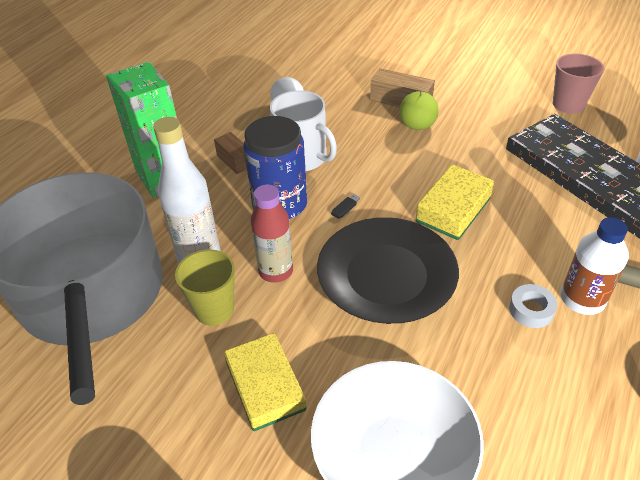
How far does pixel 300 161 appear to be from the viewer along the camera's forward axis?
0.868 meters

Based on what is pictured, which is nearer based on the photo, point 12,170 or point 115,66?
point 12,170

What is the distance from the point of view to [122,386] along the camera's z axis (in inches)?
29.24

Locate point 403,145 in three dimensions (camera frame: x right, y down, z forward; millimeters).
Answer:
(138, -156, 1044)

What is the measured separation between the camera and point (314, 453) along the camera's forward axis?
63.8 cm

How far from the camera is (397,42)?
1277 millimetres

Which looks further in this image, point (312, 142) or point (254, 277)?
point (312, 142)

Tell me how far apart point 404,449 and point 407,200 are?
1.307 ft

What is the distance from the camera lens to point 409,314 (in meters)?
0.785

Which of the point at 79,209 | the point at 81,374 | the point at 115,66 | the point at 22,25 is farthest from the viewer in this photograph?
the point at 22,25

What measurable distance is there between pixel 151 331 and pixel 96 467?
0.179m

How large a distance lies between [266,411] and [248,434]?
0.036 metres

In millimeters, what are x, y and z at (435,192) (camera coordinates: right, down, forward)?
(166, -68, 908)

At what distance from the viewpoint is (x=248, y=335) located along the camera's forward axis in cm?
78.8

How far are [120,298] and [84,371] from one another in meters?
0.178

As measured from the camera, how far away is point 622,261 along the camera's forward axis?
2.399 ft

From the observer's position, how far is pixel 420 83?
1.093 metres
